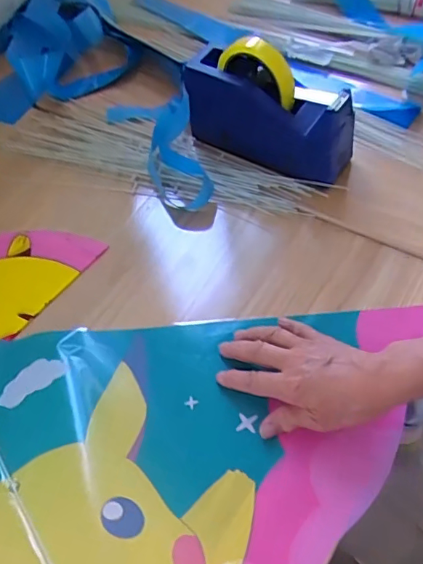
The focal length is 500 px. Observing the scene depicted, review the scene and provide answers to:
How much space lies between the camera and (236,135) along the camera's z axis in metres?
0.64

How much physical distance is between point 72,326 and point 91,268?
0.255ft

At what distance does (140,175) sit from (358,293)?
12.46 inches

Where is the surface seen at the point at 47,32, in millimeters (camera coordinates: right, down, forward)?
(-248, -374, 873)

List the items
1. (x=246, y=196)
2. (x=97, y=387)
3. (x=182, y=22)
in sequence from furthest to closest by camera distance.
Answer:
(x=182, y=22)
(x=246, y=196)
(x=97, y=387)

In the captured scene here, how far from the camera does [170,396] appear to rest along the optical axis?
49.0 cm

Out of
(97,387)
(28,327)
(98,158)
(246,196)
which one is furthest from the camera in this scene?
(98,158)

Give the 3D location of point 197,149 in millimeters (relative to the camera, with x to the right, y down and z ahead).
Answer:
(-15, -166, 688)

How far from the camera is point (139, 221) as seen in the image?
2.069 feet

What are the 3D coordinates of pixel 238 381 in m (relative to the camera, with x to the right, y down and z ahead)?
(0.027, 0.097, 0.468)

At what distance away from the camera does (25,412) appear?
0.48 meters

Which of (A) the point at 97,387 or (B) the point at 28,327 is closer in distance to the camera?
(A) the point at 97,387

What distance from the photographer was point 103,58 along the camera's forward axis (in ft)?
2.78

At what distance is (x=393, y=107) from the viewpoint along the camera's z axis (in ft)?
2.25

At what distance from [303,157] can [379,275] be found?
164 millimetres

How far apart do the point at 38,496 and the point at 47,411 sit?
0.09 metres

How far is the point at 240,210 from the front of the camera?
622mm

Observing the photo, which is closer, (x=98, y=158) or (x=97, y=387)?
(x=97, y=387)

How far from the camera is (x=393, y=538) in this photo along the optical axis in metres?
0.84

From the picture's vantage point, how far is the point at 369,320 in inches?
20.82

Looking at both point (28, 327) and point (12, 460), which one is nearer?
point (12, 460)

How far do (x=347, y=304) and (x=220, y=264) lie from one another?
0.15 meters

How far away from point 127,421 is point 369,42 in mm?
628
